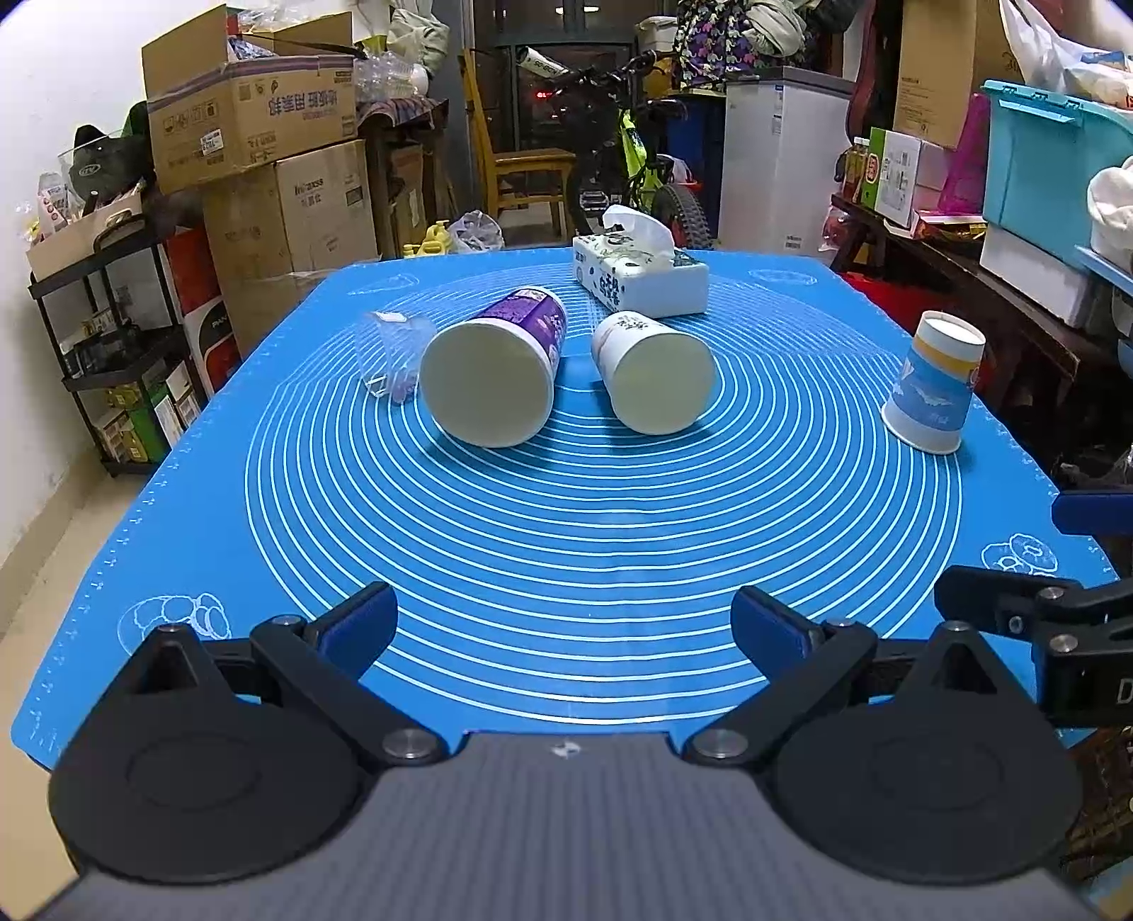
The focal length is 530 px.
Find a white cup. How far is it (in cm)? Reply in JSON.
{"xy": [655, 371], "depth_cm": 30.6}
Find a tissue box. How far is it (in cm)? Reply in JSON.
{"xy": [641, 272], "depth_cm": 44.0}
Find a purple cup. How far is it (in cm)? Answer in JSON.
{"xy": [497, 368], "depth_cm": 29.4}
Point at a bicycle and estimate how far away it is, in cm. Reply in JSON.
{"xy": [639, 162], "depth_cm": 120.2}
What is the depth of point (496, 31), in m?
2.236
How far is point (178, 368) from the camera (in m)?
0.962
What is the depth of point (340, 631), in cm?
10.5
